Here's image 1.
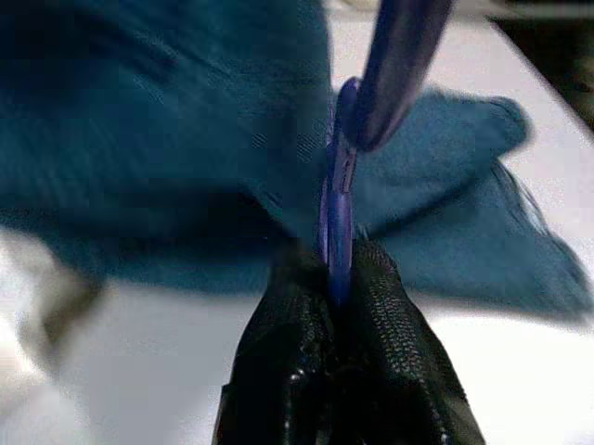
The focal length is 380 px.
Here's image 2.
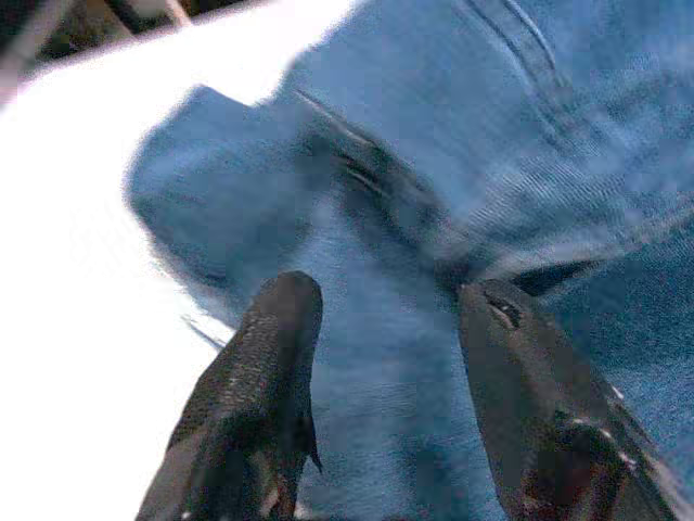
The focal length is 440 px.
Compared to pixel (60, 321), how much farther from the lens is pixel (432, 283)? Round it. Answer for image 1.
4 centimetres
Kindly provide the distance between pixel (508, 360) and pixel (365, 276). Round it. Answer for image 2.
11 centimetres
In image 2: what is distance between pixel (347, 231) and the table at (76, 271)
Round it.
22 centimetres
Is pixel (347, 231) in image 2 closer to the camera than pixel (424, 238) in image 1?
yes
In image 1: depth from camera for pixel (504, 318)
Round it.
20 centimetres
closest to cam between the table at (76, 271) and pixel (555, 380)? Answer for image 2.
pixel (555, 380)
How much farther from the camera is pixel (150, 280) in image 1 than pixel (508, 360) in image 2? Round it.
13 centimetres
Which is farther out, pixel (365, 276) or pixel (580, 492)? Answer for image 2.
pixel (365, 276)
